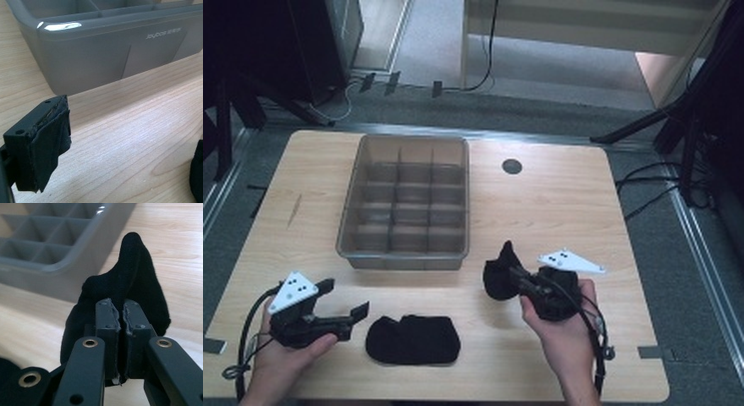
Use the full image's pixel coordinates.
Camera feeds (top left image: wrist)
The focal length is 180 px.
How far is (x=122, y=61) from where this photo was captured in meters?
0.17

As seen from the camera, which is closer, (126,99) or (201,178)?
(201,178)

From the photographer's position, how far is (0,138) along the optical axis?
153 mm

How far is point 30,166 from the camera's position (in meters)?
0.07

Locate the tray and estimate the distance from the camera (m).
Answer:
(118, 51), 0.158 m

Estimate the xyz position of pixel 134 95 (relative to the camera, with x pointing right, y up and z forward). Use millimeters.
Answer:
(34, 6, 188)

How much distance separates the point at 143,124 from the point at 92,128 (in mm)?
47

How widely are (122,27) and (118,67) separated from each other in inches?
2.04

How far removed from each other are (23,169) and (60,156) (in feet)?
0.26

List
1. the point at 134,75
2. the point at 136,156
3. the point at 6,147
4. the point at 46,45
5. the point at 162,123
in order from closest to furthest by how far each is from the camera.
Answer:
the point at 6,147 → the point at 46,45 → the point at 136,156 → the point at 162,123 → the point at 134,75

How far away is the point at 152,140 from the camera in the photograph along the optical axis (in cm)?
15.9

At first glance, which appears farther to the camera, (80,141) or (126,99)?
(126,99)

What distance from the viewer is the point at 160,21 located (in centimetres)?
14.3

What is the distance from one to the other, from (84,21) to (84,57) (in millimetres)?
31

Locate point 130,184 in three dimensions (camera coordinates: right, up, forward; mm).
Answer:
(22, -62, 136)

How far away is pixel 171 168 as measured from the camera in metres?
0.14

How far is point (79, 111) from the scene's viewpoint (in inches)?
6.76

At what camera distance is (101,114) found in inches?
6.77
